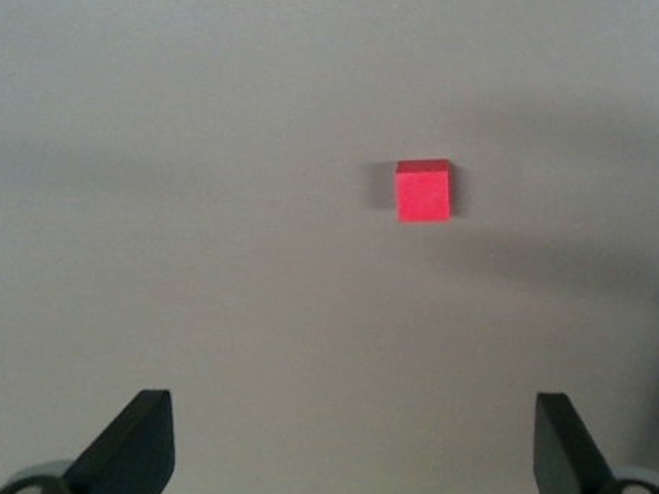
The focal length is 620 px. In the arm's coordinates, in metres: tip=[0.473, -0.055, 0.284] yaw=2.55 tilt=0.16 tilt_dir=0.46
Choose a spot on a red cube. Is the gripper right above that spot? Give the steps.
Red cube: at (423, 180)
Where the gripper would land: (408, 206)
Error right in the picture: about 0.010 m
Error up in the picture: about 0.018 m
Picture right, in the arm's axes = (cos(yaw), sin(yaw)) = (cos(2.55), sin(2.55)) = (-0.830, 0.558)
Picture up, in the arm's axes = (-sin(yaw), cos(yaw)) = (-0.558, -0.830)
Move = error right * picture right + error up * picture up = 0.010 * (-0.830, 0.558) + 0.018 * (-0.558, -0.830) = (-0.018, -0.009) m
Target = tip + move = (0.473, -0.055) + (-0.018, -0.009) = (0.455, -0.064) m
Distance to move = sqrt((-0.018)^2 + (-0.009)^2) = 0.02012 m
Lined up (within 0.02 m)? 0.02012 >= 0.02, so no
